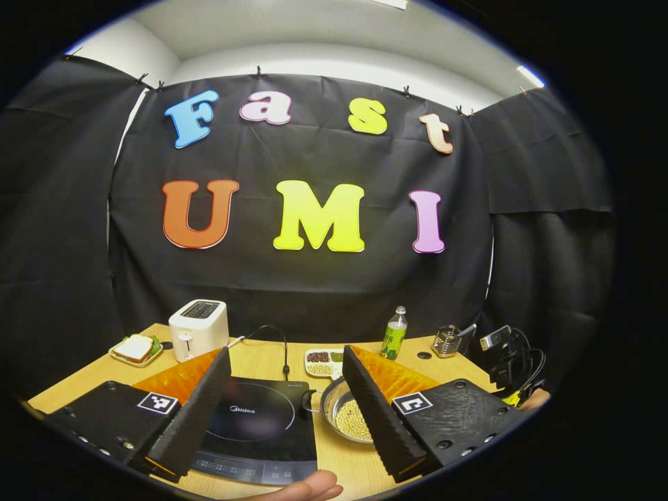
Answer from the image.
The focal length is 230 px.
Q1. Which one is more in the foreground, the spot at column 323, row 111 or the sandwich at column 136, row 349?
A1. the sandwich at column 136, row 349

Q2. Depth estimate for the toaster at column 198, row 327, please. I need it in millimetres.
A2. around 417 mm

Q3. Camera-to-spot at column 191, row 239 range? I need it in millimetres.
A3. around 689 mm

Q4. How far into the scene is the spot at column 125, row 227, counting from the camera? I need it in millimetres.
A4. around 580 mm

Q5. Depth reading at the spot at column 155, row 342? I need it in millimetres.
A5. around 417 mm

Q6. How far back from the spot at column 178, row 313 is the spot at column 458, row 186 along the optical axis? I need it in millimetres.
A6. around 420 mm

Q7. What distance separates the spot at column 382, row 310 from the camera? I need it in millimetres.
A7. around 840 mm

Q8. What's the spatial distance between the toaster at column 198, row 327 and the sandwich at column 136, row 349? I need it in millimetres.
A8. around 219 mm

